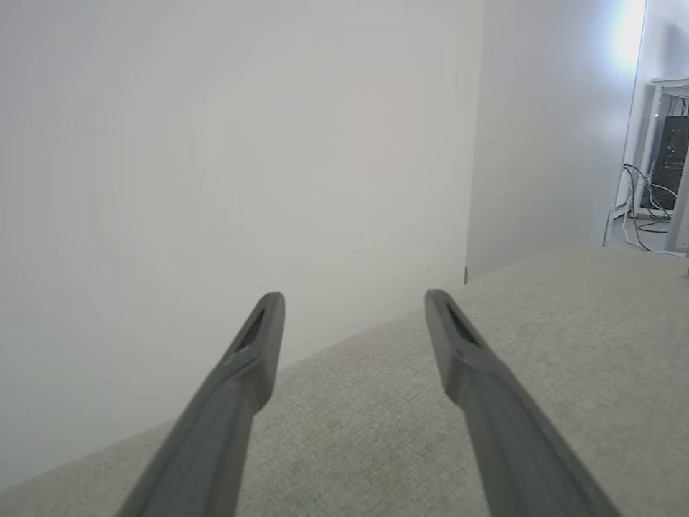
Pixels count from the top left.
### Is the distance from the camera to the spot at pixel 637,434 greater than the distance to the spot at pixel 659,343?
No.

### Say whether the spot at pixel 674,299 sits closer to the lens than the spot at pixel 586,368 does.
No.

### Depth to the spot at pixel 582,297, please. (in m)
It's 0.310 metres away.

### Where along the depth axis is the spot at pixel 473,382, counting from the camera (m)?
Roughly 0.076 metres.

